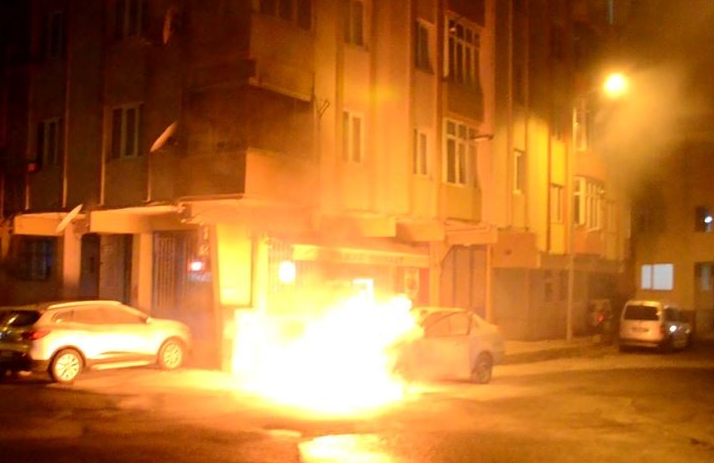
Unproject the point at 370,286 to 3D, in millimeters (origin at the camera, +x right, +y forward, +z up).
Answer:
(324, 22512, -1376)

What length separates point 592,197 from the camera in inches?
1316

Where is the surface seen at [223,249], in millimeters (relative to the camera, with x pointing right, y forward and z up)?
(-2930, 19775, -396)

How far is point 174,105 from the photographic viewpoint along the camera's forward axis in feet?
63.4

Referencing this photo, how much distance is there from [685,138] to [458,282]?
19.8 metres

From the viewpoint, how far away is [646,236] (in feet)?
142

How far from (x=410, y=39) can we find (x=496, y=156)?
536cm

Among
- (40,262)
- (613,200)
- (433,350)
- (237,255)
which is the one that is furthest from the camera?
(613,200)

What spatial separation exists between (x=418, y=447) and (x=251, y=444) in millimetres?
1837

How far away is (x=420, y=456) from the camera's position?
9433 mm

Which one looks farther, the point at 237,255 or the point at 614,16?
the point at 614,16

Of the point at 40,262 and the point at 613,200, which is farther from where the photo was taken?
the point at 613,200

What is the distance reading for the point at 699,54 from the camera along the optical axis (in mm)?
42100

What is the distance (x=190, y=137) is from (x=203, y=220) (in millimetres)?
1797

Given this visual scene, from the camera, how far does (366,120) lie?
21.4m

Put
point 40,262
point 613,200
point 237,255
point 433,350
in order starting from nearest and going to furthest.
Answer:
point 433,350 < point 237,255 < point 40,262 < point 613,200

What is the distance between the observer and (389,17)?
72.3 ft

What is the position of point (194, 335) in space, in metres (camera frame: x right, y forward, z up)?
(-3.87, 21.46, -2.49)

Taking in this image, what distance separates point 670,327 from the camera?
26784 millimetres

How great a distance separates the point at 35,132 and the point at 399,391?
13.2 m

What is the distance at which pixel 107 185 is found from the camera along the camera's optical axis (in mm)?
21042

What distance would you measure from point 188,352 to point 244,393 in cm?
441

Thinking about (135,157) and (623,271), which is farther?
(623,271)
